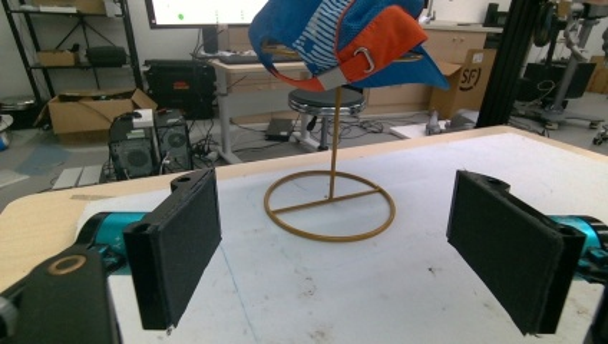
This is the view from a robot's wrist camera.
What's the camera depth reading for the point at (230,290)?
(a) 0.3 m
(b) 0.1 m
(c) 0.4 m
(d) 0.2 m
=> (a)
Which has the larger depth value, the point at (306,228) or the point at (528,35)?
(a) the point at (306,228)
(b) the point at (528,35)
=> (b)
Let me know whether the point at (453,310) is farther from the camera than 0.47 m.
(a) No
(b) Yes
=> (a)
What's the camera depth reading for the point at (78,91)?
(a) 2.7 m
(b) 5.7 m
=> (a)
